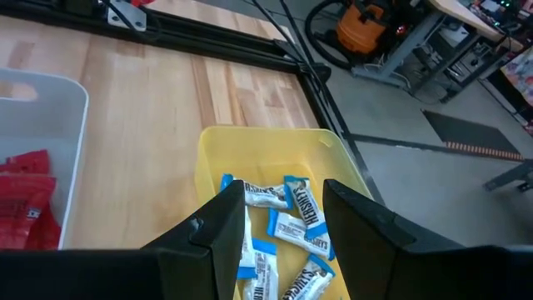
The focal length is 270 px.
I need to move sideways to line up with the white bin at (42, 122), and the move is 219 millimeters left.
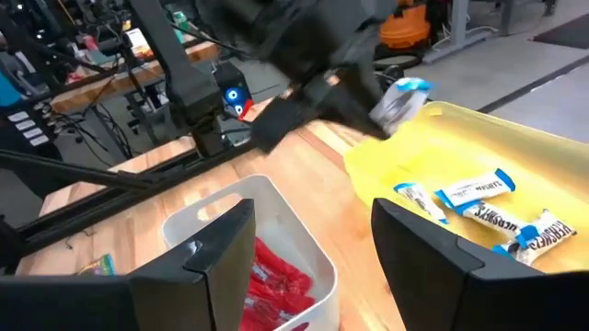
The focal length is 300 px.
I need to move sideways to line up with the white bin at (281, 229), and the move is 26 millimeters left.
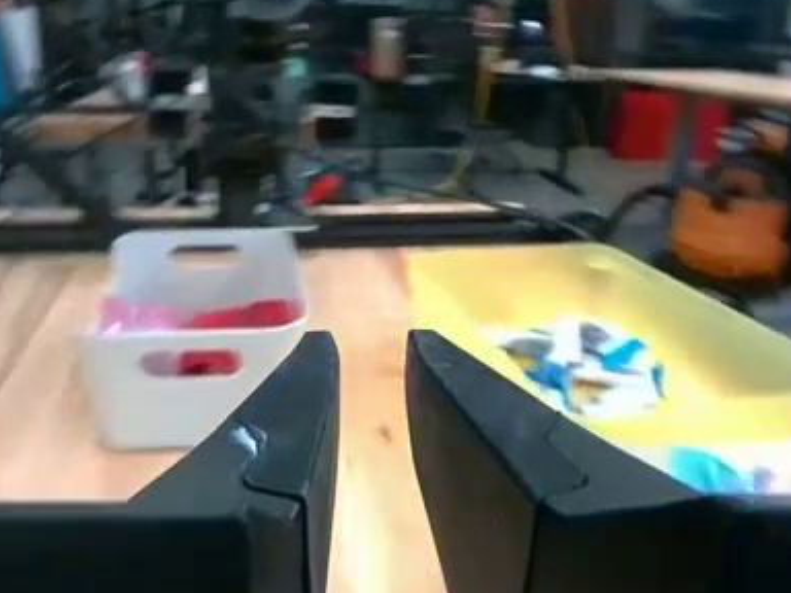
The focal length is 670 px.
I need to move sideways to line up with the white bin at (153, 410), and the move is 108 millimeters left.
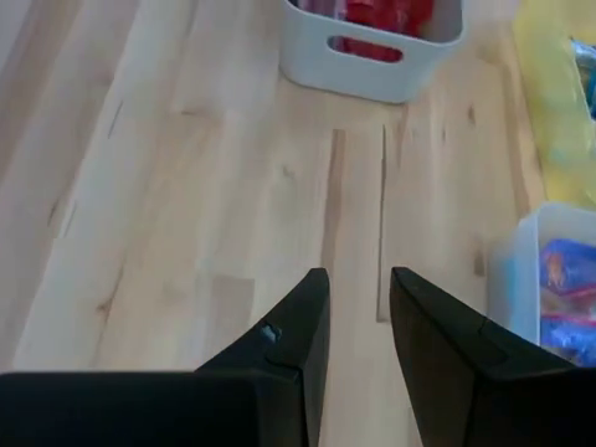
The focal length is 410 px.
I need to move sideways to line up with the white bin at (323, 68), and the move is 16 millimeters left.
